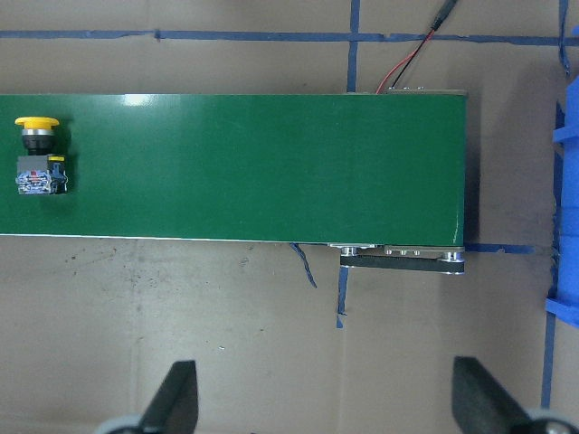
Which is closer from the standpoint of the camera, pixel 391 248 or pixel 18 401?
pixel 391 248

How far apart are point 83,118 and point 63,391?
33.6 cm

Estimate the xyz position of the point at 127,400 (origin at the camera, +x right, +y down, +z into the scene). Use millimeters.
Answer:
(-201, 224, 514)

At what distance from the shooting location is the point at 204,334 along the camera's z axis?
50.7 centimetres

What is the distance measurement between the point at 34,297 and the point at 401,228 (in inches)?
17.58

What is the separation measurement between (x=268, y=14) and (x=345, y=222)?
26.6cm

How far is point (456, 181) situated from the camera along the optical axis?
16.24 inches

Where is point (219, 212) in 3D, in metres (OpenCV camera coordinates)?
(-0.072, -0.006, 0.428)

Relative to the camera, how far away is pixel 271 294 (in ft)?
1.64

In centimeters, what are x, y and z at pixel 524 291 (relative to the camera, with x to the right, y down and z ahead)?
(26.9, 8.4, 48.2)

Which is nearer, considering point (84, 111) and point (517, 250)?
point (84, 111)

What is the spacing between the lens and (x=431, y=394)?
492 mm

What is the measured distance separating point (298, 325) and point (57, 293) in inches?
11.75

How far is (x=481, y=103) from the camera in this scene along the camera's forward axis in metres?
0.48

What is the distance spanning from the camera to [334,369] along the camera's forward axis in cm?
49.9

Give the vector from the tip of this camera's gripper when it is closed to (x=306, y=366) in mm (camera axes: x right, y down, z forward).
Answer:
(6, 119, 341)

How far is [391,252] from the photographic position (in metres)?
0.42

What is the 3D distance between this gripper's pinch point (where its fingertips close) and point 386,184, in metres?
0.28

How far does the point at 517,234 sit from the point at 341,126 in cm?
24.4

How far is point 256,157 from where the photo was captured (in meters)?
0.42

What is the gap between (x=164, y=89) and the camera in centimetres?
50.1

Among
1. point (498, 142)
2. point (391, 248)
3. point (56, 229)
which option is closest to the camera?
point (391, 248)

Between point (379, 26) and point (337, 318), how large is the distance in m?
0.34

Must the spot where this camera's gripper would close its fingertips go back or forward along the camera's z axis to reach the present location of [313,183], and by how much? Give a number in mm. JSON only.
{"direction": "forward", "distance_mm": 260}

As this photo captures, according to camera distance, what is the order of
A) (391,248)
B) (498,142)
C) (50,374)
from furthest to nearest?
(50,374) → (498,142) → (391,248)

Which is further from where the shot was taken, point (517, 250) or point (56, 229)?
point (517, 250)

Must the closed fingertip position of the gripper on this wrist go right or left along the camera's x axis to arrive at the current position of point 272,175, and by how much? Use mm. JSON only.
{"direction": "left", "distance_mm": 30}
